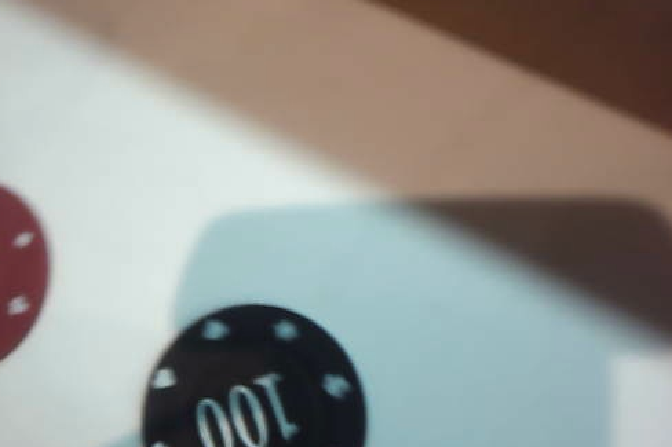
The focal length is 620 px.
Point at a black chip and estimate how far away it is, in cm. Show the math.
Pixel: (256, 403)
Opposite edges: (143, 421), (364, 421)
Span in the image = 364 - 143 = 221 px
True span ≈ 3.8 cm
Distance from the camera = focal length · true span / span in the image = 620 · 3.8 / 221 = 10.7 cm
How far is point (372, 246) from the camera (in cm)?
10.5
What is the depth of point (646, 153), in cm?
9.7
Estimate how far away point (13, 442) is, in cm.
11.6
